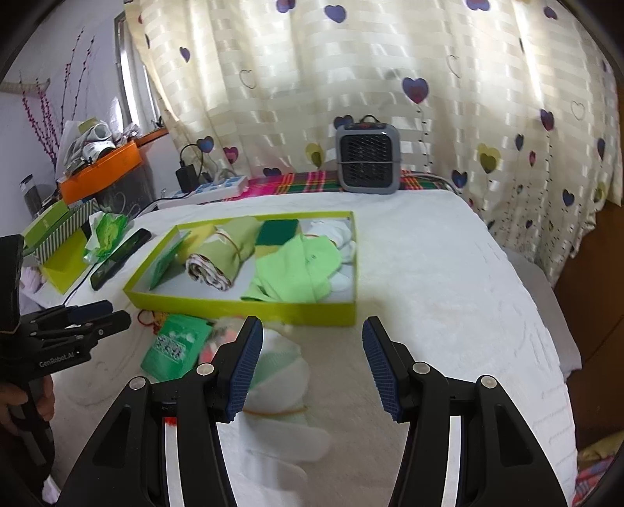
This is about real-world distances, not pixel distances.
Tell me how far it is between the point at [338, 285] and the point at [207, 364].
Roughly 17.3 centimetres in a straight line.
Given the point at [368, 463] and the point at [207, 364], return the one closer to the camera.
The nearer one is the point at [207, 364].
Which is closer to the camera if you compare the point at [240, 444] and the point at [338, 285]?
Closer: the point at [240, 444]
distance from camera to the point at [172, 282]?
The depth is 28.1 centimetres.
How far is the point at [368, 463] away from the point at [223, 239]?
I get 25.7 centimetres.
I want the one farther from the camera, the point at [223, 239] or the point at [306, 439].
The point at [223, 239] is the more distant one.
